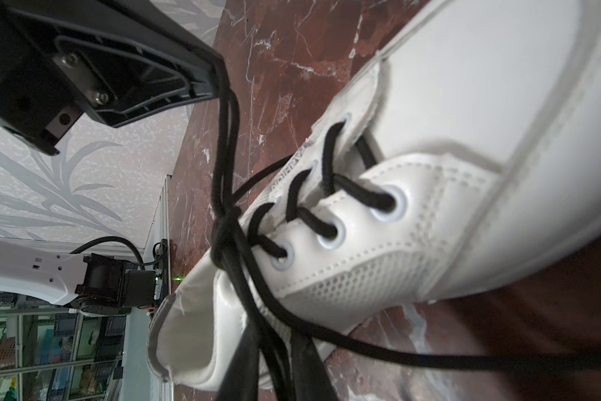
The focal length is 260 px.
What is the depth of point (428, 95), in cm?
7.1
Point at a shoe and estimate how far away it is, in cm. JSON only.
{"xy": [496, 108], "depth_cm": 5.7}
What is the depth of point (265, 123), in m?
0.265
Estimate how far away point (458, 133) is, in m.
0.063
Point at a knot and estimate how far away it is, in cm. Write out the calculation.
Location: (224, 223)
Edge pixels: (212, 262), (231, 208)
Span in the image = sqrt((231 - 212)^2 + (262 - 208)^2) = 57 px
True span: about 2.0 cm
Depth = focal length * true span / span in the image = 260 * 2.0 / 57 = 9.1 cm
